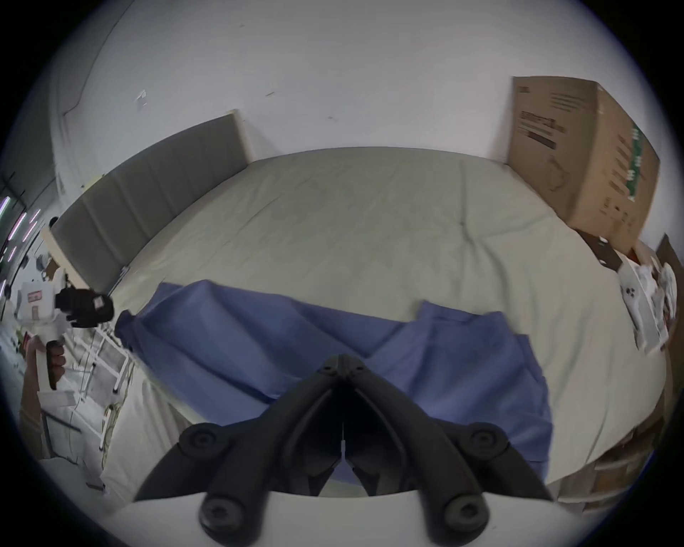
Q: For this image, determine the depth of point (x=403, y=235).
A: Point (x=403, y=235) sits about 0.355 metres away.
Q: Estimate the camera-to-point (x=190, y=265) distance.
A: Its depth is about 0.386 metres.
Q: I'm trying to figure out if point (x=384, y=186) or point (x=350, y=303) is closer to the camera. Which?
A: Point (x=350, y=303) is nearer.
